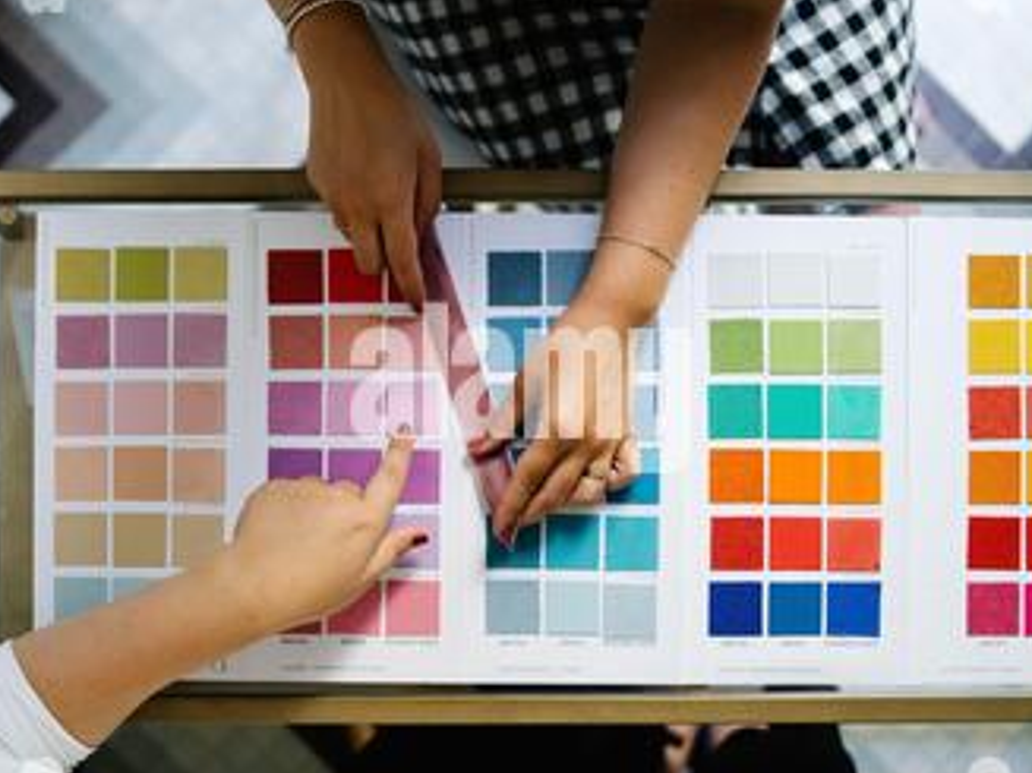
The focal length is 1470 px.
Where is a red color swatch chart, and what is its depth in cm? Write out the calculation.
Pixel: (355, 414)
Edge pixels: (317, 250), (408, 638)
Span in pixels = sqrt((408 - 317)^2 + (638 - 250)^2) = 399 px
Actual span: about 24.2 cm
Depth = focal length * actual span / span in pixels = 1470 * 24.2 / 399 = 89.2 cm
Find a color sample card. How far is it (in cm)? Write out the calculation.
Pixel: (572, 550)
Edge pixels: (538, 219), (601, 679)
Span in pixels = sqrt((601 - 538)^2 + (679 - 219)^2) = 464 px
Actual span: about 28.3 cm
Depth = focal length * actual span / span in pixels = 1470 * 28.3 / 464 = 89.7 cm
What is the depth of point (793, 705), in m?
0.889
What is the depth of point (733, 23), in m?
0.812
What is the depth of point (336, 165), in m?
0.863
